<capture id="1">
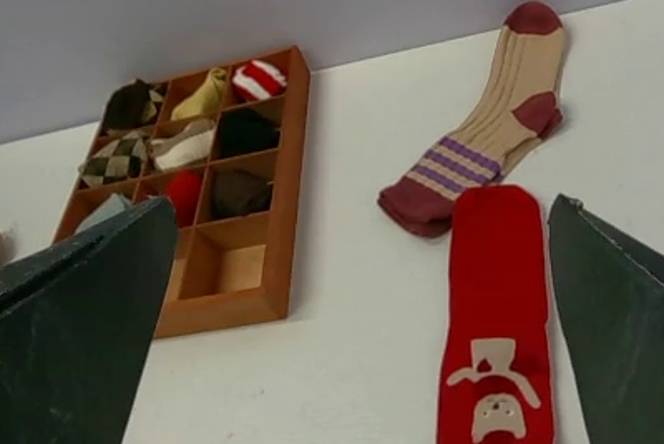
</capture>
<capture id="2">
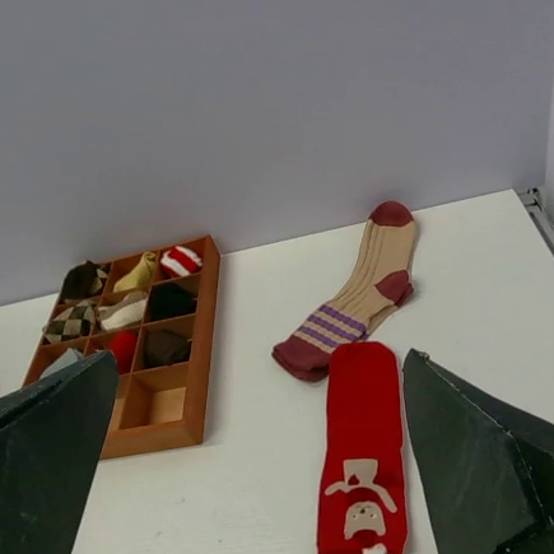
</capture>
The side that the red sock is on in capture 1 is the right.
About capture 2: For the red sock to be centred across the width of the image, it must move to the left.
